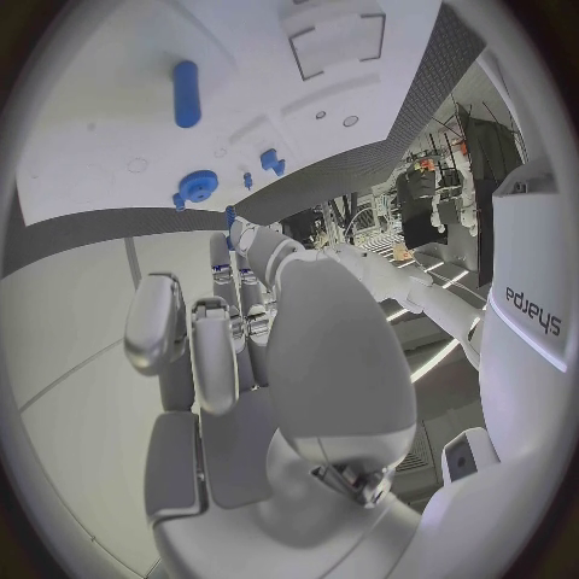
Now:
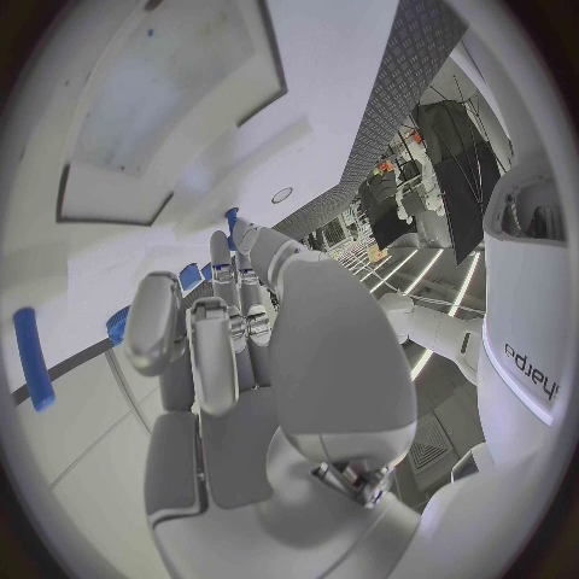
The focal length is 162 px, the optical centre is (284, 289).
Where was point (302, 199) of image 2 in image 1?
[359, 131]
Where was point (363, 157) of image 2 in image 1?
[410, 118]
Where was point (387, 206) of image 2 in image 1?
[422, 208]
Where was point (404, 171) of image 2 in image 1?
[445, 177]
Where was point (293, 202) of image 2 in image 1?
[354, 129]
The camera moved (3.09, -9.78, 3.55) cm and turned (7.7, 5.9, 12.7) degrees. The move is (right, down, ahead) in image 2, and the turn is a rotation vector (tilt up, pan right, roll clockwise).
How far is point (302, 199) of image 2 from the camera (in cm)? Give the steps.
Match in image 1: (359, 131)
Lens distortion: too large to triangulate
Estimated depth ≈ 19.1 cm
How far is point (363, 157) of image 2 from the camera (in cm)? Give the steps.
Match in image 1: (410, 118)
Lens distortion: too large to triangulate
Estimated depth ≈ 17.2 cm
